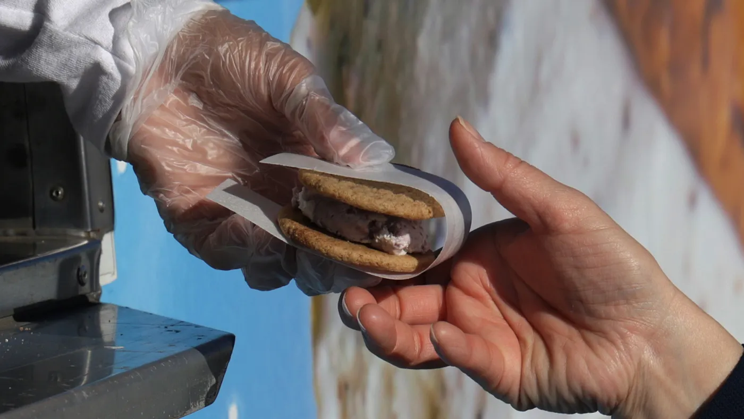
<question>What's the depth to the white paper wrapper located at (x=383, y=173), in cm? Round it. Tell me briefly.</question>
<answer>About 37 centimeters.</answer>
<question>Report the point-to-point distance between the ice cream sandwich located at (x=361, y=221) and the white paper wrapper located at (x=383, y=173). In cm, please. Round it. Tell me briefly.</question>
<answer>roughly 3 centimeters</answer>
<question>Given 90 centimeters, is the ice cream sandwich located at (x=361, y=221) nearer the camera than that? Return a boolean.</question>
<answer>True</answer>
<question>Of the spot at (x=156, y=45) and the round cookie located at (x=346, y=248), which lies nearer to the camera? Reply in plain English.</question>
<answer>The round cookie located at (x=346, y=248), by the look of it.</answer>
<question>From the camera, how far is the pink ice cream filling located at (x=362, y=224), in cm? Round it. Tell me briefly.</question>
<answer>Close to 37 centimeters.</answer>
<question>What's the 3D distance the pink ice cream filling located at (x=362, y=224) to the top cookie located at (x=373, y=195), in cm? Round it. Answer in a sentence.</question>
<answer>The distance is about 2 centimeters.</answer>
